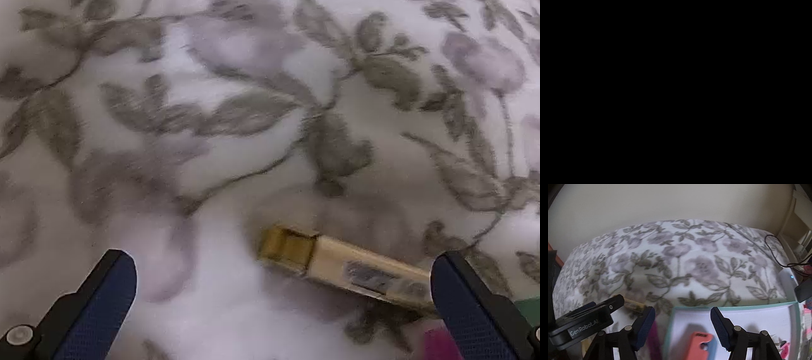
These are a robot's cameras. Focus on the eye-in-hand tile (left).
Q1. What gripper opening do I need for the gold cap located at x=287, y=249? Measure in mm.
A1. I'd say 19mm.

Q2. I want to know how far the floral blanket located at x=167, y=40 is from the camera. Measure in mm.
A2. It's roughly 171mm from the lens.

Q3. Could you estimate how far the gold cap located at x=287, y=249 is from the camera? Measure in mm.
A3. The camera is 134mm from the gold cap located at x=287, y=249.

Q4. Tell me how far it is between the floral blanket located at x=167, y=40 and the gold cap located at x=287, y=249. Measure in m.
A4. roughly 0.109m

